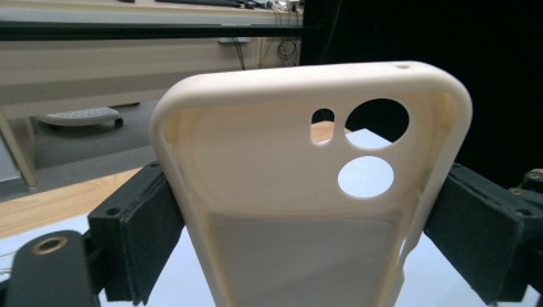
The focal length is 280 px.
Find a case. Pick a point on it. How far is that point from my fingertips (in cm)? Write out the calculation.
Where the fingertips would meet: pixel (295, 171), depth ≈ 11.4 cm
Case: pixel (304, 243), depth ≈ 9.4 cm
Forward = object depth − fingertip depth = 9.4 − 11.4 = -2.0 cm
Right of the fingertips ≈ 0.1 cm
Down from the fingertips ≈ 2.3 cm
Total distance = √(forward² + right² + down²) = √((-2.0)² + 0.1² + 2.3²) = 3.0 cm
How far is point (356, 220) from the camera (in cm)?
8.9
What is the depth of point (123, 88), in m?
1.286
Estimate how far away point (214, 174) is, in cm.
7.9
